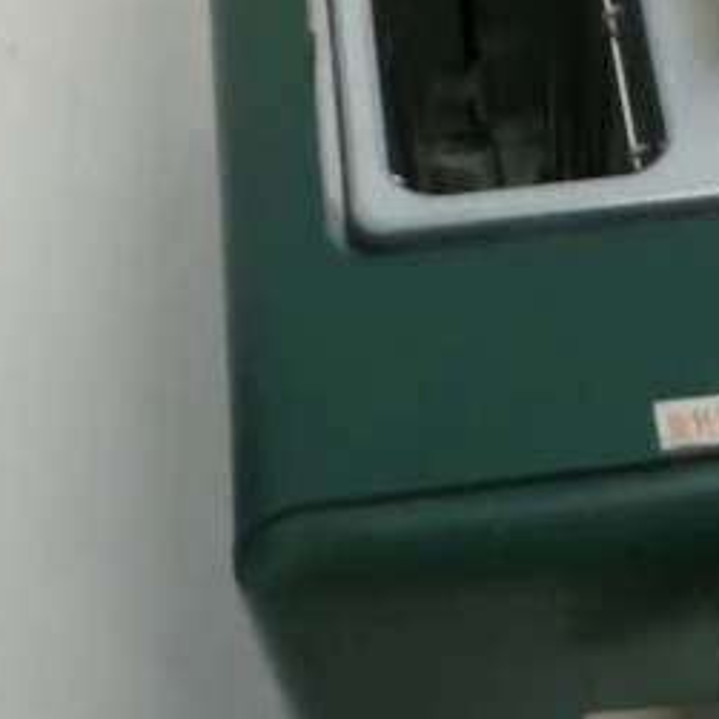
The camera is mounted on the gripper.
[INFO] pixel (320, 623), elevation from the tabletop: 14 cm
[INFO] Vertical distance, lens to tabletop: 33 cm
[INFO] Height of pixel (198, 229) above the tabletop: 0 cm
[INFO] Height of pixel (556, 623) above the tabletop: 14 cm
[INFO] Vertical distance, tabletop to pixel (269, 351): 16 cm
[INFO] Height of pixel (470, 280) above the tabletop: 16 cm
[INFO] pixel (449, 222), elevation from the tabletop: 16 cm
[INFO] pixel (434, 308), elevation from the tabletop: 16 cm
